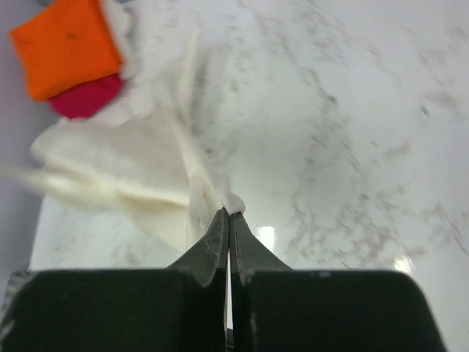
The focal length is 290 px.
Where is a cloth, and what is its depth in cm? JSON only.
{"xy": [64, 53], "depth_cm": 59.9}
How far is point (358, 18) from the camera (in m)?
0.468
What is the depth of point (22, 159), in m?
0.733
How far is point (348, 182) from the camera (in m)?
0.430
